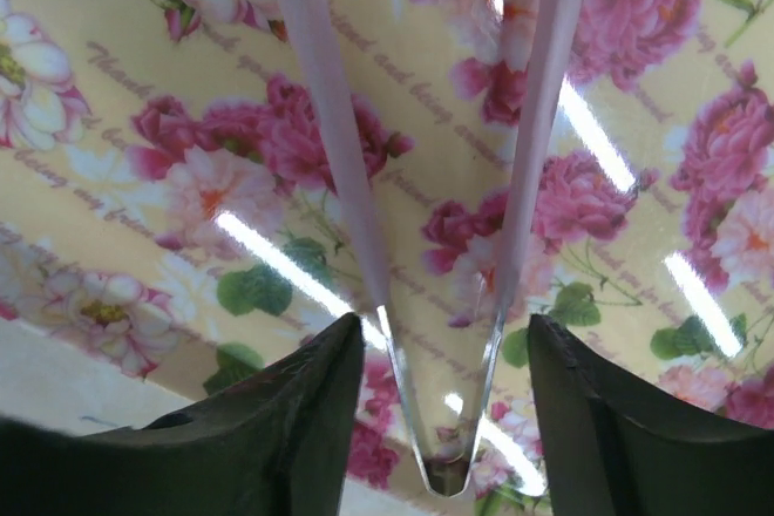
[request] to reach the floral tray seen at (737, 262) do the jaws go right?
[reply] Yes
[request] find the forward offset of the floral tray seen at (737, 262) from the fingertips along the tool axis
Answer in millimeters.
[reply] Roughly 21 mm
